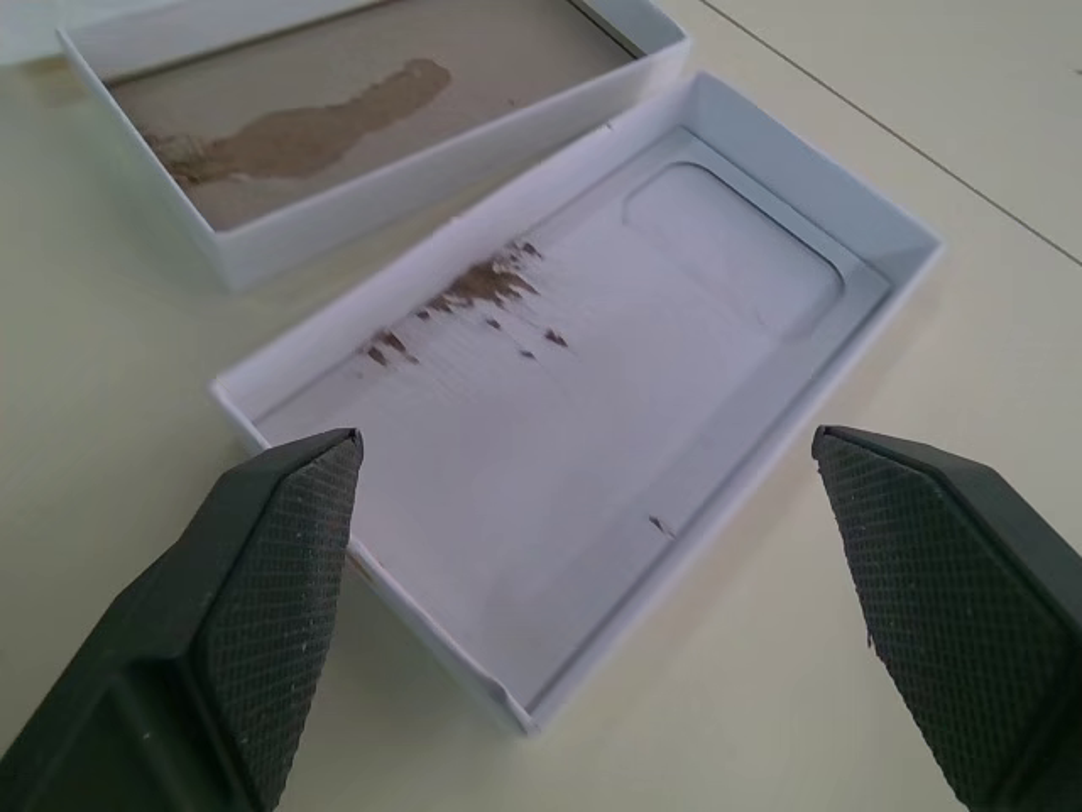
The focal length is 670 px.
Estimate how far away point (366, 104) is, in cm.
24.3
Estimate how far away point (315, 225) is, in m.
0.20
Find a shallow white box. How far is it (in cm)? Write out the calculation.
Location: (568, 406)
Edges: (445, 226), (743, 499)
Span in the image = √((743 - 445)² + (499 - 226)²) = 404 px
Real span ≈ 11.4 cm
Distance = focal length · real span / span in the image = 670 · 11.4 / 404 = 18.9 cm
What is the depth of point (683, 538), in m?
0.18
